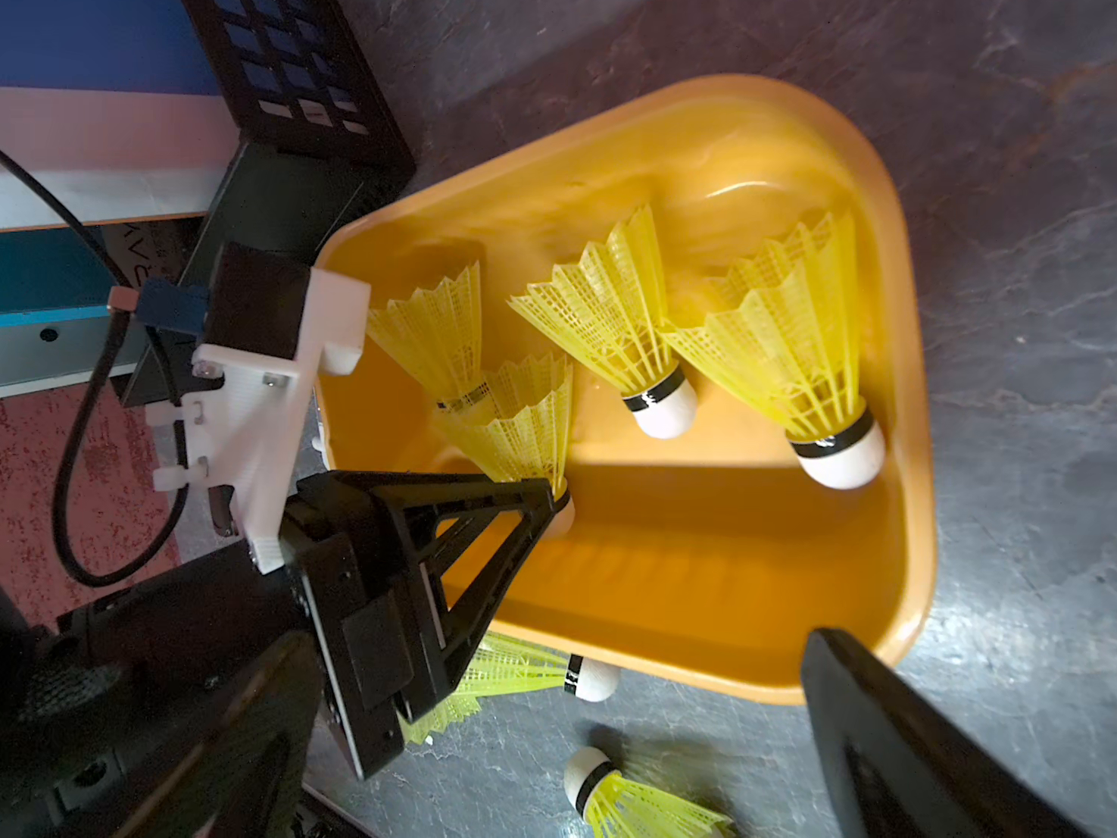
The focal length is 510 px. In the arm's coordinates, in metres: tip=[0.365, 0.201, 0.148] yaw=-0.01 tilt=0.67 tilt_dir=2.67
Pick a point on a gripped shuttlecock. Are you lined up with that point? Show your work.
Gripped shuttlecock: pixel (600, 305)
Where the gripper would land if lowered straight down: (755, 460)
Error right in the picture ≈ -0.043 m
Error up in the picture ≈ 0.057 m
Picture right, in the arm's axes = (cos(yaw), sin(yaw)) = (cos(-0.01), sin(-0.01)) = (1.000, -0.010)
Picture up, in the arm's axes = (-sin(yaw), cos(yaw)) = (0.010, 1.000)
Move = error right × picture right + error up × picture up = -0.043 × (1.000, -0.010) + 0.057 × (0.010, 1.000) = (-0.042, 0.057) m
Goal = tip + move = (0.365, 0.201) + (-0.042, 0.057) = (0.323, 0.258) m
Distance to move = √((-0.042)² + 0.057²) = 0.071 m
Lined up (within 0.02 m)? 0.071 ≥ 0.02, so no
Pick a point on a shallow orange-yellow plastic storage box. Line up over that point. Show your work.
Shallow orange-yellow plastic storage box: pixel (712, 555)
Where the gripper would land if lowered straight down: (755, 460)
Error right in the picture ≈ -0.013 m
Error up in the picture ≈ -0.039 m
Picture right, in the arm's axes = (cos(yaw), sin(yaw)) = (cos(-0.01), sin(-0.01)) = (1.000, -0.010)
Picture up, in the arm's axes = (-sin(yaw), cos(yaw)) = (0.010, 1.000)
Move = error right × picture right + error up × picture up = -0.013 × (1.000, -0.010) + (-0.039) × (0.010, 1.000) = (-0.013, -0.039) m
Goal = tip + move = (0.365, 0.201) + (-0.013, -0.039) = (0.352, 0.162) m
Distance to move = √((-0.013)² + (-0.039)²) = 0.041 m
Already lined up (within 0.02 m)? 0.041 ≥ 0.02, so no
